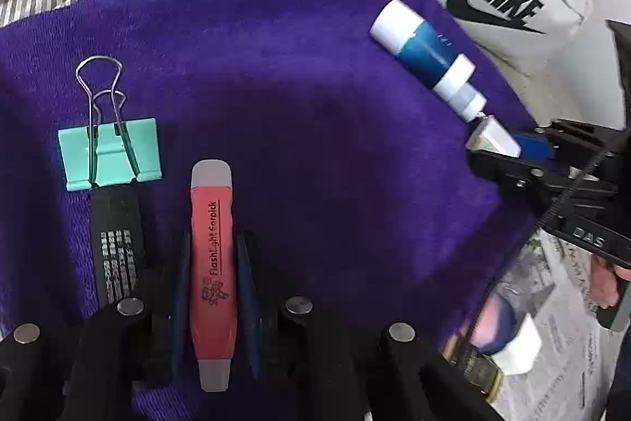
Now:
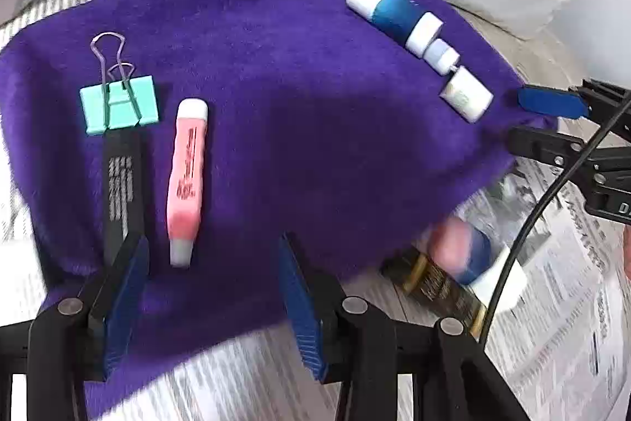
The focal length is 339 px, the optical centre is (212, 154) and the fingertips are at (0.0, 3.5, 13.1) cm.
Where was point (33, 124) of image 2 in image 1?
out of view
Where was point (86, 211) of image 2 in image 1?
[68, 296]
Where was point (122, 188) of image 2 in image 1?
[121, 274]
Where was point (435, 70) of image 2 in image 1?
[460, 117]
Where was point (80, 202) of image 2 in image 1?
[59, 283]
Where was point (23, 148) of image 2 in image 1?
out of view
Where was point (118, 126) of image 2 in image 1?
[109, 183]
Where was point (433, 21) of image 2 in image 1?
[466, 65]
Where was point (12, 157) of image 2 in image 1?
out of view
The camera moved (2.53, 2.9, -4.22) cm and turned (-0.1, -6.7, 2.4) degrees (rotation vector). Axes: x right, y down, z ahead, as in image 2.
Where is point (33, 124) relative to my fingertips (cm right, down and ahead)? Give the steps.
Same point in image 1: out of view, so can't triangulate
Depth by eye ~ 15.7 cm
Right of the camera ~ -9.2 cm
Down from the camera ~ -1.6 cm
Offset = (right, down, depth) - fingertips = (-9.2, -1.6, 15.7) - (0.0, 3.5, 13.1) = (-9.2, -5.1, 2.6) cm
Would the fingertips close on that exact spot? no
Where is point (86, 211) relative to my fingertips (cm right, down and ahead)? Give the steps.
Same point in image 1: (68, 296)
Lens distortion: too large to triangulate
Depth by eye ~ 15.8 cm
Right of the camera ~ -6.2 cm
Down from the camera ~ 2.8 cm
Offset = (right, down, depth) - fingertips = (-6.2, 2.8, 15.8) - (0.0, 3.5, 13.1) = (-6.2, -0.7, 2.7) cm
Would the fingertips close on that exact spot? no
